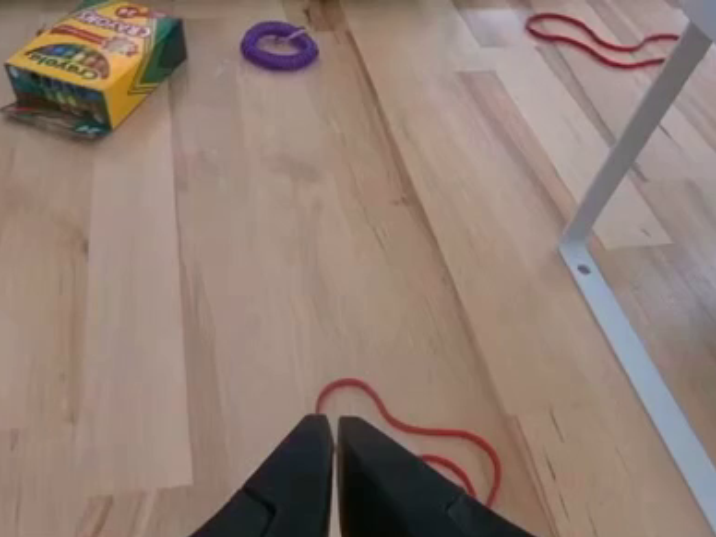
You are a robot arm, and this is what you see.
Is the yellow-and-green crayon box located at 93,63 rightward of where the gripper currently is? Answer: nope
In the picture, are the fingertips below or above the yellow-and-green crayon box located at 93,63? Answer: below
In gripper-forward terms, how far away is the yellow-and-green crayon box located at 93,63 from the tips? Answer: 30.4 centimetres
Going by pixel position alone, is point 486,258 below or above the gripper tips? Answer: above
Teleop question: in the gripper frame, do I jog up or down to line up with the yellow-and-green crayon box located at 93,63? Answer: up
